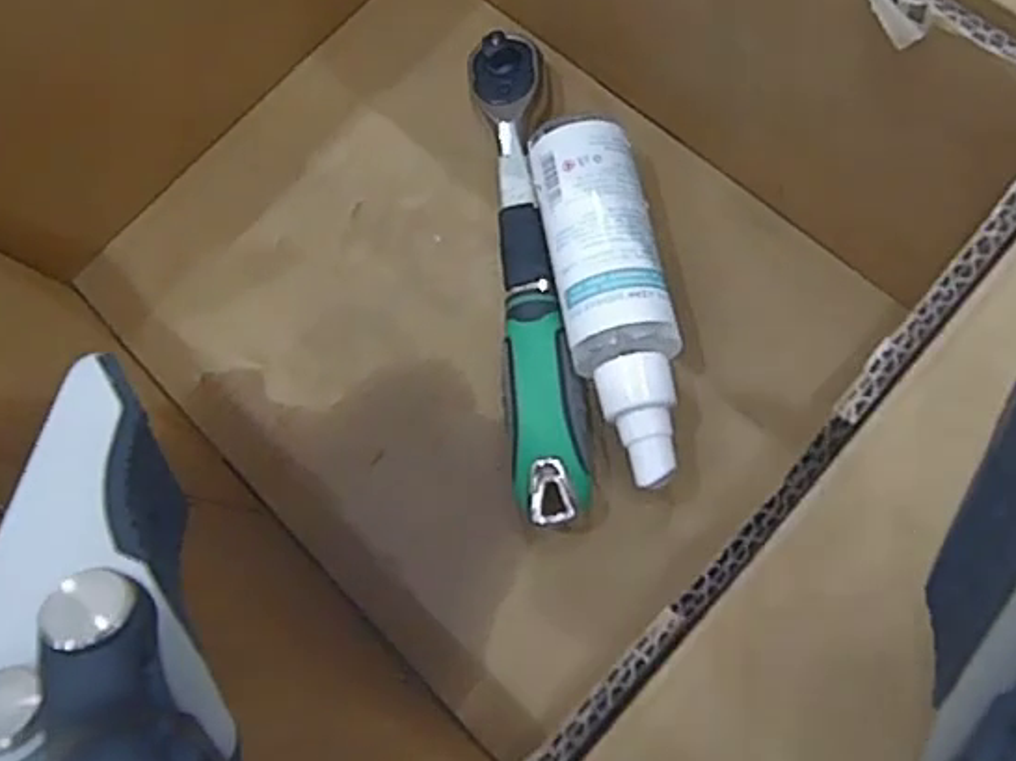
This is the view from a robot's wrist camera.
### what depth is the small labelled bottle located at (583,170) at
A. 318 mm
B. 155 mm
A

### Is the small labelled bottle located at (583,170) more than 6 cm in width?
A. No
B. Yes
A

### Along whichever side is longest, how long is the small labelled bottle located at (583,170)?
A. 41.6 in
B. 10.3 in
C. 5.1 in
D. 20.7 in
C

